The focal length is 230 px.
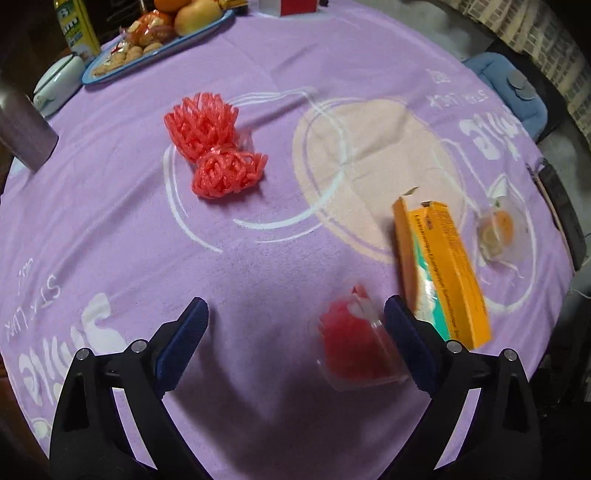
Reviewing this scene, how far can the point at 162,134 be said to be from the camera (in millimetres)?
164

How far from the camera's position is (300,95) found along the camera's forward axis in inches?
7.13

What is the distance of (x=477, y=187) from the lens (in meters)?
0.170

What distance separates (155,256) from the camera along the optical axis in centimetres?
12.9

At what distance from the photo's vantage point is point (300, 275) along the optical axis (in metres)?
0.128

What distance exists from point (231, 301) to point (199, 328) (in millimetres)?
29

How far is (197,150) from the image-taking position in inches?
4.65

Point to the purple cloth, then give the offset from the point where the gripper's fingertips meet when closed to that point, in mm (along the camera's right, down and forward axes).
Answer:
(259,111), offset (-30, -142, 40)

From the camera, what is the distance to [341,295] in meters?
0.125

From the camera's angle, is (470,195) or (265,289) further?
(470,195)

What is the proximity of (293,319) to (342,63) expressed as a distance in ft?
0.932

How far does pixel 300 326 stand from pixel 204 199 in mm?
100

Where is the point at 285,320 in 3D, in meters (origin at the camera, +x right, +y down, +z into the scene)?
(-0.005, 0.047, 0.122)

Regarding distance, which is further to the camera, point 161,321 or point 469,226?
point 469,226

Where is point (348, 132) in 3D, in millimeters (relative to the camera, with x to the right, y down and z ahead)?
(44, -86, 169)

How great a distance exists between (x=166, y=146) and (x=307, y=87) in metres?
0.145

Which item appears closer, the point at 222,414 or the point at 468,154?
the point at 222,414

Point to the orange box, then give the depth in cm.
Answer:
(439, 266), 10.6 cm

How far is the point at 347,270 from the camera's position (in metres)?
0.130
